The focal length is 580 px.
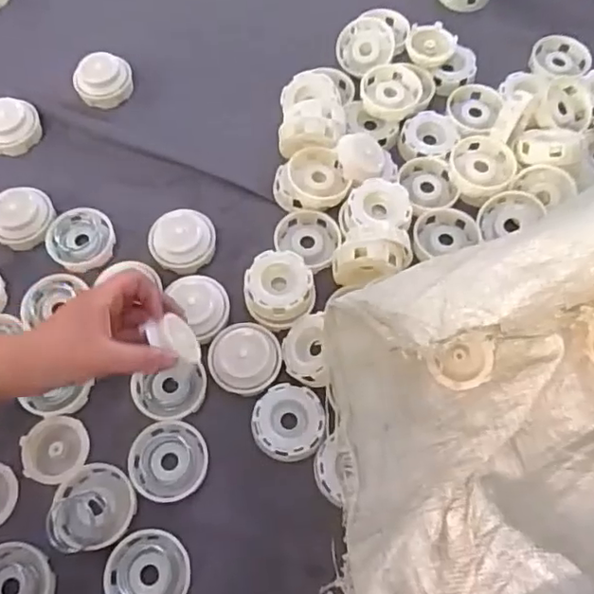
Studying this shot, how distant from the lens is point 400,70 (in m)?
0.62

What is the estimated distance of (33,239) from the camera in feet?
1.78

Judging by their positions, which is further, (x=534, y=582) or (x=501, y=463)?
(x=501, y=463)

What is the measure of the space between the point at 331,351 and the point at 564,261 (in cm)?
18.0

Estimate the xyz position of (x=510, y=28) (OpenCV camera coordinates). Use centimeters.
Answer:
(26.0, -32.9, 71.8)

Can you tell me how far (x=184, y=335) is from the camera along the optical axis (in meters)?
0.44

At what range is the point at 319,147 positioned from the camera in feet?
1.82

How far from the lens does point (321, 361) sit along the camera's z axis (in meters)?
0.47

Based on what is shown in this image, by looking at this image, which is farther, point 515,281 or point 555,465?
point 555,465

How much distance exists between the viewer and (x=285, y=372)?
49.0cm

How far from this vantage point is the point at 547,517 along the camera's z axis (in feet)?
1.37

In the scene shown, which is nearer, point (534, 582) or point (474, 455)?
point (534, 582)

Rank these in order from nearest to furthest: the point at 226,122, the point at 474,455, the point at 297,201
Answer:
the point at 474,455, the point at 297,201, the point at 226,122

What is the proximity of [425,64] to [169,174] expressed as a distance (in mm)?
299

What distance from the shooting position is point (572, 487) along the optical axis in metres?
0.43

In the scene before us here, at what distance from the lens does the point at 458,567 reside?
0.43 m

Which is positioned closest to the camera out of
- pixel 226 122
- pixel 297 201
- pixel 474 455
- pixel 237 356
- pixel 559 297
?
pixel 559 297

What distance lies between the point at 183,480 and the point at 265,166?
64.4cm

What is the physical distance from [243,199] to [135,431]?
9.85 inches

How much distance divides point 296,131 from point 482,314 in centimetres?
26.9

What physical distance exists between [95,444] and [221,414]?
0.10 m

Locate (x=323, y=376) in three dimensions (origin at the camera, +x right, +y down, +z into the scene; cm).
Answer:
(2.1, 6.3, 47.1)

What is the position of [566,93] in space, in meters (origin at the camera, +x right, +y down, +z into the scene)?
(0.279, -0.213, 0.613)
